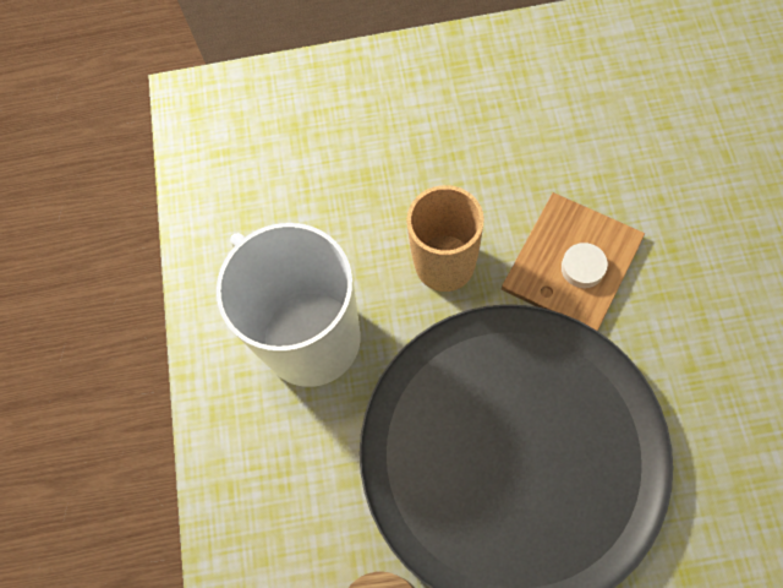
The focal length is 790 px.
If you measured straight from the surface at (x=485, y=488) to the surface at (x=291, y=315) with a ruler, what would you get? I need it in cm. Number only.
21.3

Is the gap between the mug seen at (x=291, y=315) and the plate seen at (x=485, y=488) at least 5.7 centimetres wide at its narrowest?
no

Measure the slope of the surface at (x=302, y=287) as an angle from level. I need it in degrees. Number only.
87

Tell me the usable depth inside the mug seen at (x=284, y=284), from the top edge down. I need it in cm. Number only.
12.0

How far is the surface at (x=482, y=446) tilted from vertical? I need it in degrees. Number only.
90

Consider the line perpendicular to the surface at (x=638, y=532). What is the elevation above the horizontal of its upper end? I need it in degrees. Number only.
65

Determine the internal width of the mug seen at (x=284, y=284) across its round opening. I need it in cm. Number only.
9.0

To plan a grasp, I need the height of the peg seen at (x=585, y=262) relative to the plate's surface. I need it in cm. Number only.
1.2

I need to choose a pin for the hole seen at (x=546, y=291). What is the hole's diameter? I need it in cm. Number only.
1.1

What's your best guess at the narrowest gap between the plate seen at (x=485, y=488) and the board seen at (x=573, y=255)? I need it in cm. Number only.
0.6

